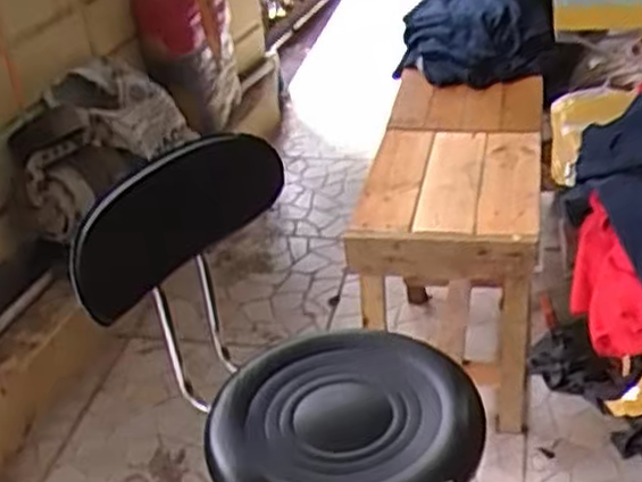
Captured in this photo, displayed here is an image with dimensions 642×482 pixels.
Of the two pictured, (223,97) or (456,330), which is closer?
(456,330)

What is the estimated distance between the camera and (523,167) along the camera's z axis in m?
1.462

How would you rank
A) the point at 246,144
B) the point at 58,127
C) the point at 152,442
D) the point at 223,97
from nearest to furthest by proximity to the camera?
the point at 246,144 < the point at 152,442 < the point at 58,127 < the point at 223,97

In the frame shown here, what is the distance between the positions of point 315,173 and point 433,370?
1426mm

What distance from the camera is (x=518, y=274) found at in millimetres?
1329

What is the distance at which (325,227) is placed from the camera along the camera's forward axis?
214.8 centimetres

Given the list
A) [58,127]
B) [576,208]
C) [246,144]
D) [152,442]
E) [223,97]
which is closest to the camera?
[576,208]

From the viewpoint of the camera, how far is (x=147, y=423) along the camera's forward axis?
1608 millimetres

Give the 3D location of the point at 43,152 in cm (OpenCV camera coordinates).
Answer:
(-55.6, -17.7, 175.2)

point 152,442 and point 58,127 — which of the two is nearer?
point 152,442

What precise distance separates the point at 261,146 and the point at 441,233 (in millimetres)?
361

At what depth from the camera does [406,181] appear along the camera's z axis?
57.63 inches

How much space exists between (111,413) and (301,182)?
0.958 metres

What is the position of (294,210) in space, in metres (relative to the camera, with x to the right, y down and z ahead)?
(-0.070, -0.081, 2.332)

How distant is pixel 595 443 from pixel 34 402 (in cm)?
103.8

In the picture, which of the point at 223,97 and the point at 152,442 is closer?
the point at 152,442

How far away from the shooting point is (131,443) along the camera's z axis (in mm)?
1578

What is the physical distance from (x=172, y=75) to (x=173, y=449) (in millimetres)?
1030

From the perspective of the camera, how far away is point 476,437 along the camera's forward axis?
0.938m

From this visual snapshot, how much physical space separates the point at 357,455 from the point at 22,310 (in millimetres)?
1031

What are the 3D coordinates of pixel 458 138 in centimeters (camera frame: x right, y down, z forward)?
(26.1, -19.5, 162.4)

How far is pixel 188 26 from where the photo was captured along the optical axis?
7.194ft

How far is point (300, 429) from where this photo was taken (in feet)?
3.252
